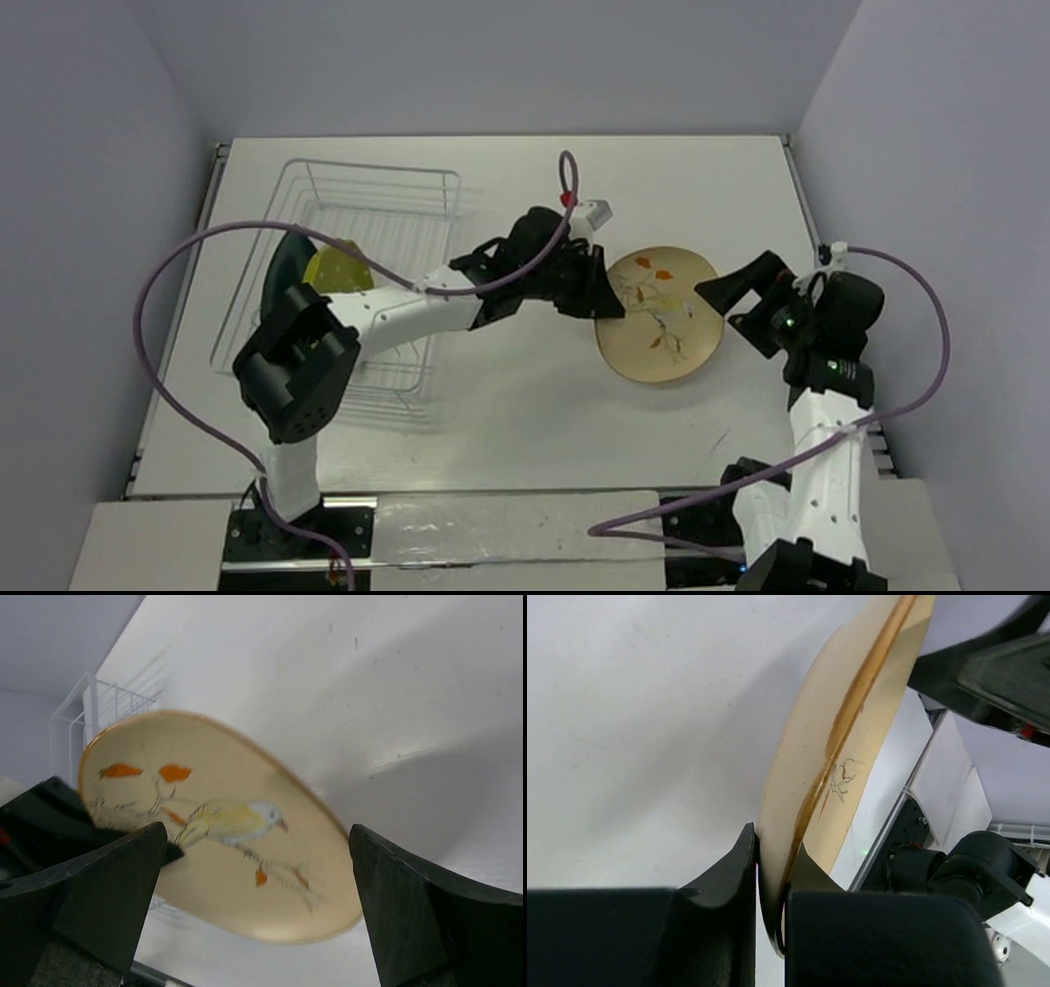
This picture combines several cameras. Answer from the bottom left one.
What's the horizontal offset of the plate located at (237,848) from the tool tip in this view? No need to be exact.
I'd say 16 mm left.

find the forward offset of the plate located at (237,848) from the fingertips along the approach axis
No need to be exact.
28 mm forward.

